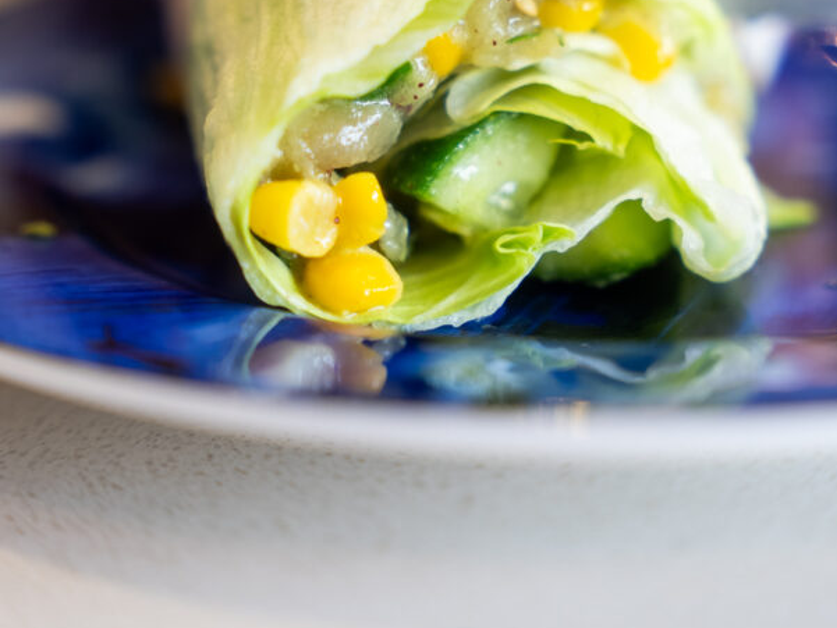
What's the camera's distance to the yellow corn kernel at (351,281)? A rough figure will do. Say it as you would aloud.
nineteen centimetres
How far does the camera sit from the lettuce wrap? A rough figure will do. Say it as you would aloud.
twenty centimetres
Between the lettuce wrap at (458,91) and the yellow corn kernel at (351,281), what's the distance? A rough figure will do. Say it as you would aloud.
two centimetres
